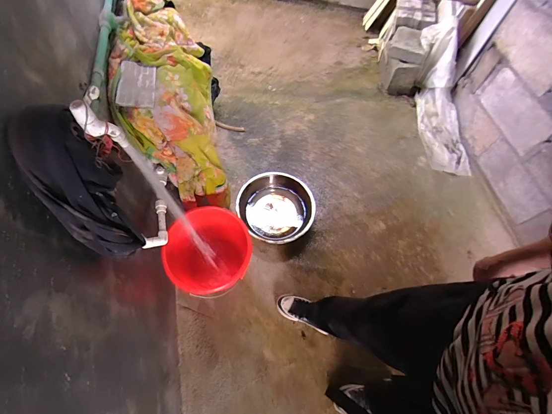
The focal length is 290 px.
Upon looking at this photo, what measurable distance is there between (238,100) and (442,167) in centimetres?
119.2

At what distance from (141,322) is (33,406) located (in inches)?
15.90

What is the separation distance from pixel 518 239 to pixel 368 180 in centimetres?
71.3

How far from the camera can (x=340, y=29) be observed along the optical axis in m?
2.054

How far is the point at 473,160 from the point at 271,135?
42.71 inches

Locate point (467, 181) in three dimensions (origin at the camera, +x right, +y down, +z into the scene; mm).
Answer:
(982, -131, 1469)

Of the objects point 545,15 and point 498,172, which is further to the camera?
point 498,172

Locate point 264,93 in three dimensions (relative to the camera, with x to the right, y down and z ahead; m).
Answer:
(-0.072, -0.707, 1.777)

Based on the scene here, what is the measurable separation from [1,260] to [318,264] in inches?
42.72

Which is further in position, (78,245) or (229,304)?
(229,304)

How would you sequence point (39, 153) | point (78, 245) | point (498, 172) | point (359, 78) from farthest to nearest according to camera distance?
1. point (359, 78)
2. point (498, 172)
3. point (78, 245)
4. point (39, 153)

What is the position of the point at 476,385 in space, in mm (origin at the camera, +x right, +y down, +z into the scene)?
(185, 165, 264)

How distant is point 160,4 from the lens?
1024mm

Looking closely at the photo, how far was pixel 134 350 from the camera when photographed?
2.429 feet

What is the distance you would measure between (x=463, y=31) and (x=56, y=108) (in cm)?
172.1

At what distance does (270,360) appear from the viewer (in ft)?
3.684

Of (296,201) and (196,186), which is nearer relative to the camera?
(196,186)

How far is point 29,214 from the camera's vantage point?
17.41 inches

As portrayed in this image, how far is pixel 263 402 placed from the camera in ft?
3.482

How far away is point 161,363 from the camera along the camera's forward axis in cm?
90.7

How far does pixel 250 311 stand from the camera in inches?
47.10

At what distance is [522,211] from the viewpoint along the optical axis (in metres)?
1.295

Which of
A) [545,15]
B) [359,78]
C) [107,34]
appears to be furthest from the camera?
[359,78]
